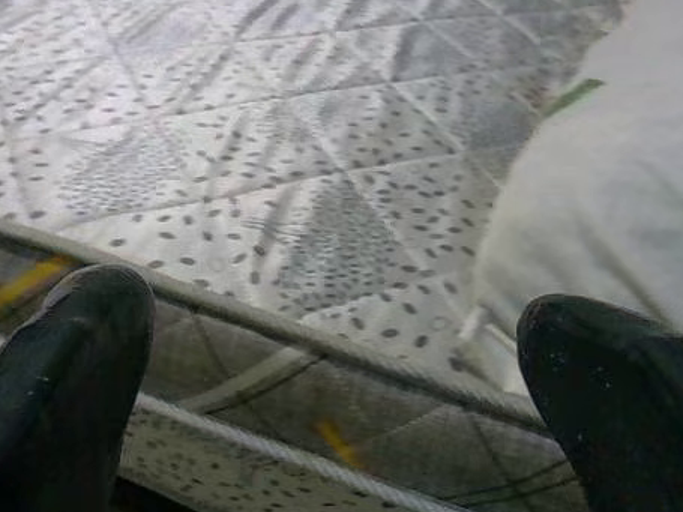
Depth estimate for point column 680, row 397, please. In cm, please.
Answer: Roughly 6.7 centimetres from the viewpoint.
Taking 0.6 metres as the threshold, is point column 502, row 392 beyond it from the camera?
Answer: no
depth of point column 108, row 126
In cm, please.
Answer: Roughly 42.2 centimetres from the viewpoint.
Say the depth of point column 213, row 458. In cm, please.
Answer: 37.0 centimetres.
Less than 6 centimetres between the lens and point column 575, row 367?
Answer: no
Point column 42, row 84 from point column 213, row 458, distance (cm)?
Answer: I'd say 30.7 centimetres.
